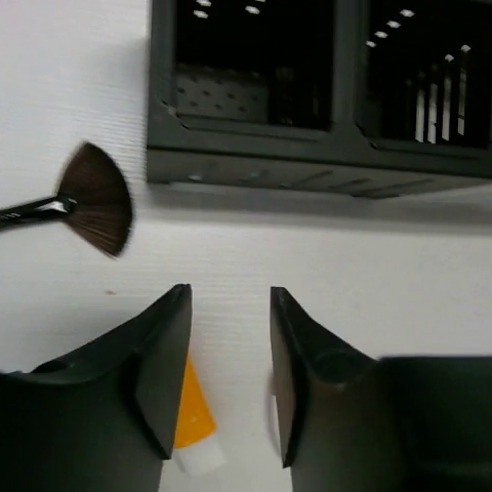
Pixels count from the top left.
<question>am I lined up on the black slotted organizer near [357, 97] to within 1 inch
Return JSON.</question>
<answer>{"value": false}</answer>
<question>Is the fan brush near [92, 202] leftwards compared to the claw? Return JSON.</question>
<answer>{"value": true}</answer>
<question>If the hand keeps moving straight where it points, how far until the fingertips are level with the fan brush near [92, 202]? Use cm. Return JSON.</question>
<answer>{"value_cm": 12.2}</answer>
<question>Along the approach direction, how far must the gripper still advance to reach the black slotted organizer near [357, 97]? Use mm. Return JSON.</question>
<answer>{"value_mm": 97}</answer>
